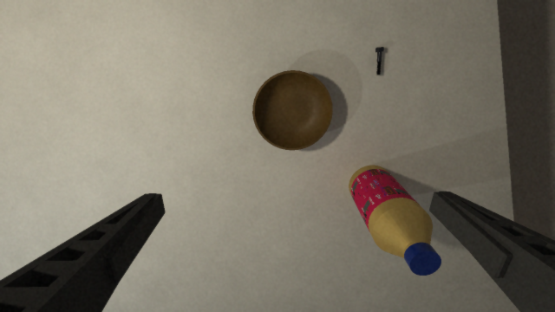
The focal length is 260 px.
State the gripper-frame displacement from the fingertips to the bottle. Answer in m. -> right by 0.123, down by 0.115, forward by 0.144
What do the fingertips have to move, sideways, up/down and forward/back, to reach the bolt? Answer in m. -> right by 0.131, up by 0.045, forward by 0.272
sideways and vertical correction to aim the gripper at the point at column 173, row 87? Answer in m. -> left by 0.152, up by 0.008
